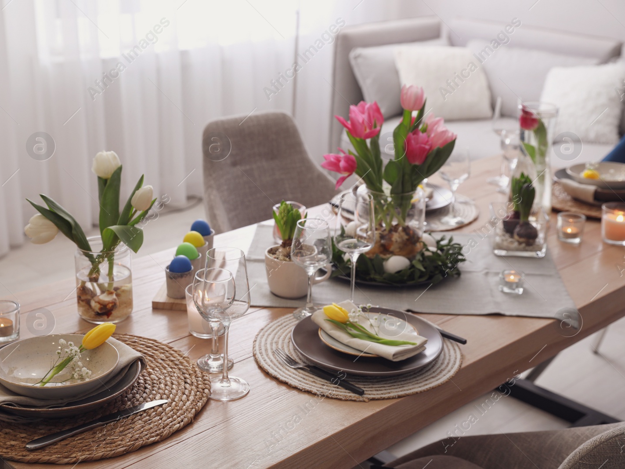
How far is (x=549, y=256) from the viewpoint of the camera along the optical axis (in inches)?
64.1

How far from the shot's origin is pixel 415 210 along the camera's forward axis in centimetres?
146

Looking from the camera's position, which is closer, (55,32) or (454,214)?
(454,214)

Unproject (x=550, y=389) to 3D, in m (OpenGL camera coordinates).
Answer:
(0.85, -0.55, -2.41)

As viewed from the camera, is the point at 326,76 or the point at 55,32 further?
the point at 326,76

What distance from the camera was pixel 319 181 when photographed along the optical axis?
2262 mm

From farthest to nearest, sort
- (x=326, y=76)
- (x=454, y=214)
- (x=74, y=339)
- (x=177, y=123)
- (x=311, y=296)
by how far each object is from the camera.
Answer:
(x=326, y=76) > (x=177, y=123) > (x=454, y=214) > (x=311, y=296) > (x=74, y=339)

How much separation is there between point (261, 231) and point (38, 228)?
644 millimetres

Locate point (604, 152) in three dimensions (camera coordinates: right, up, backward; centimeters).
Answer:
(140, 39, -325)

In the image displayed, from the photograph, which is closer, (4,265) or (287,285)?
(287,285)

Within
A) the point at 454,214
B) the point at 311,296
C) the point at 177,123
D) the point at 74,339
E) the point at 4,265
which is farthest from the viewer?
the point at 177,123

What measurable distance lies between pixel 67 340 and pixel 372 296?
61 centimetres

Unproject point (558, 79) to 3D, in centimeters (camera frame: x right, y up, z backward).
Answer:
(126, 80, -349)

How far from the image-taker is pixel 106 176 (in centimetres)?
122

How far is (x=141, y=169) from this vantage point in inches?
146

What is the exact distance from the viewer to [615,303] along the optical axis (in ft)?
4.83

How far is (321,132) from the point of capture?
468 cm

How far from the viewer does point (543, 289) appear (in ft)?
4.74

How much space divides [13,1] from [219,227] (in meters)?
1.83

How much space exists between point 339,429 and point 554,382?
1.73 m

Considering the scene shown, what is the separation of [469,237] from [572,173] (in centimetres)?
53

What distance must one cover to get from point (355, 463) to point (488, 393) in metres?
1.53

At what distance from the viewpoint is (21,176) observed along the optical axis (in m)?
3.31
